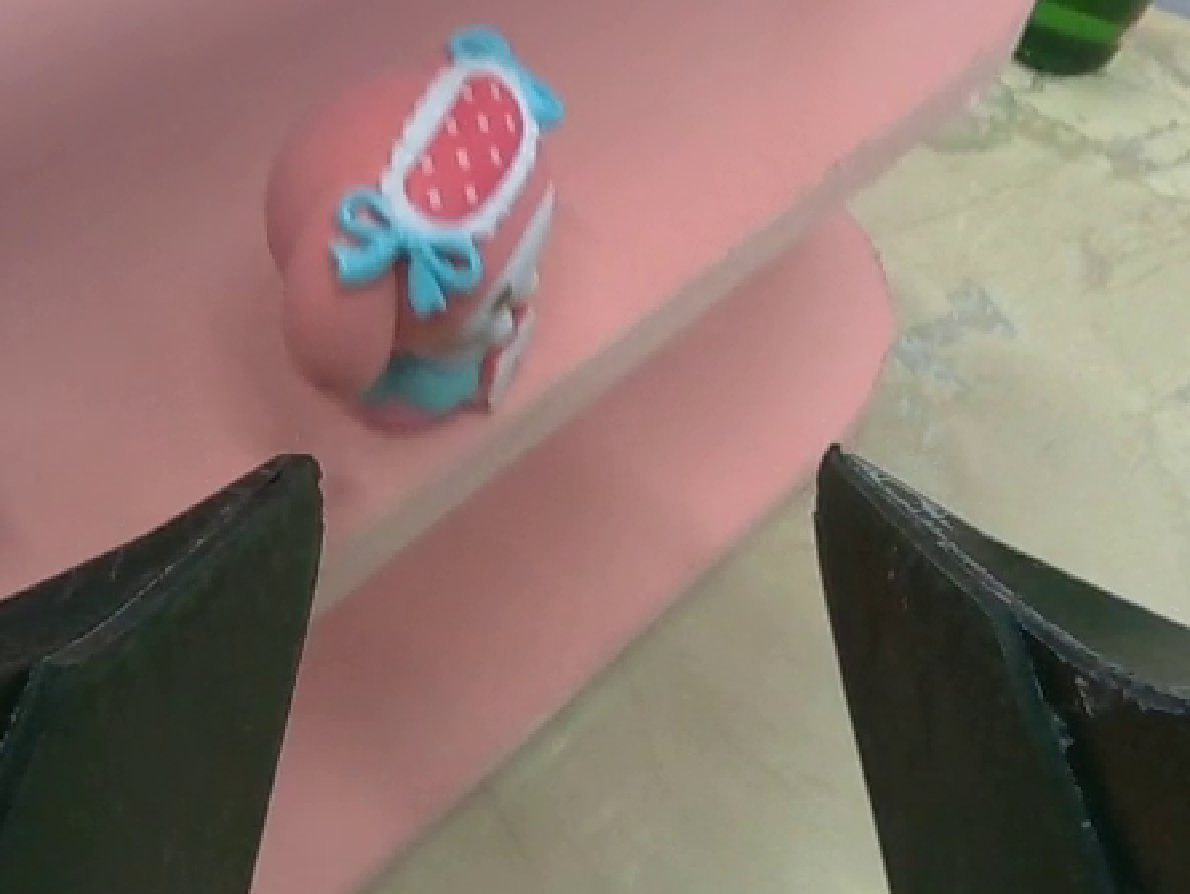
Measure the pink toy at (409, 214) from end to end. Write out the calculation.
True span ≈ 5.7 cm
Edges: (390, 428), (422, 72)
Span in the image = √((422 - 390)² + (428 - 72)²) = 357 px
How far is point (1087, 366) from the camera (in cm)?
41.5
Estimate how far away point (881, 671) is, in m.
0.118
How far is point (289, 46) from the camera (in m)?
0.232
